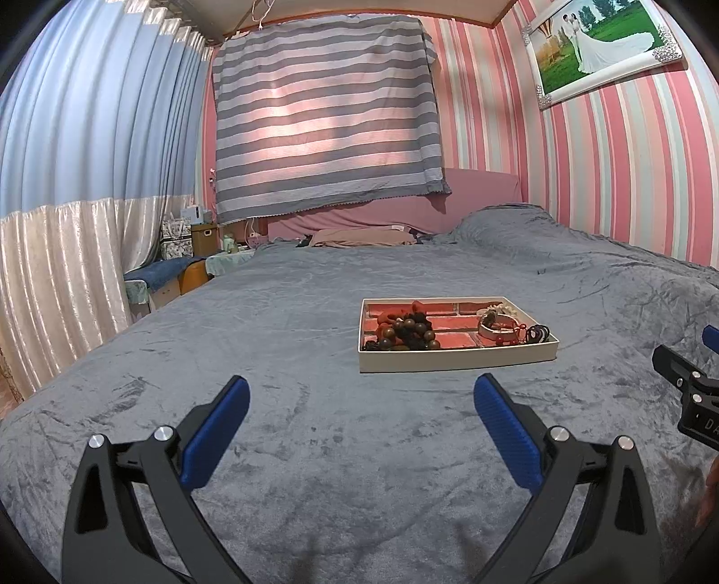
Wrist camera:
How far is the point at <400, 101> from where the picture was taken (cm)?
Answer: 166.5
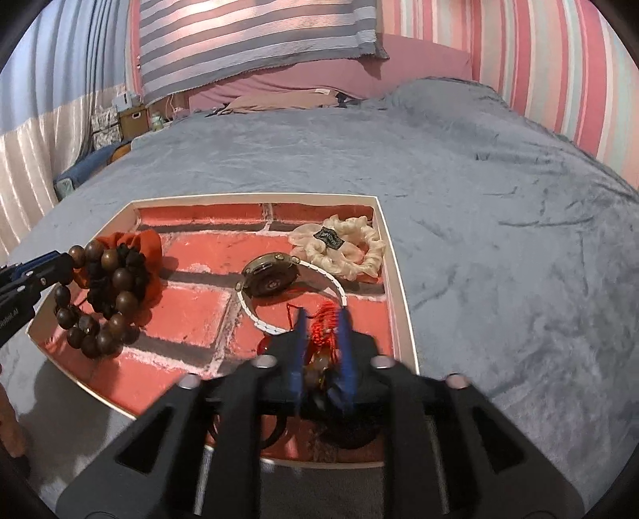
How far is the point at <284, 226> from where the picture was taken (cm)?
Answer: 26.9
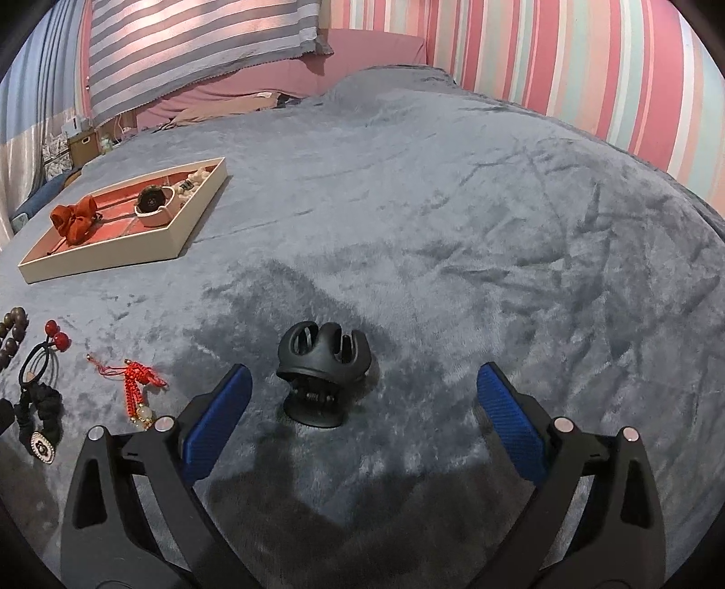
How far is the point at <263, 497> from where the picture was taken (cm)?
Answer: 9.9
